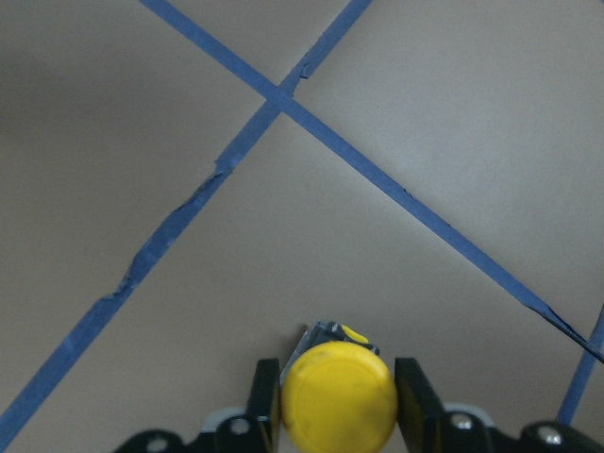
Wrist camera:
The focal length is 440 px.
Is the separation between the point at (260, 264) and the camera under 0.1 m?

No.

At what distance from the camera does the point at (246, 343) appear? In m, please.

0.212 m.

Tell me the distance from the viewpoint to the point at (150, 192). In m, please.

0.212 m.

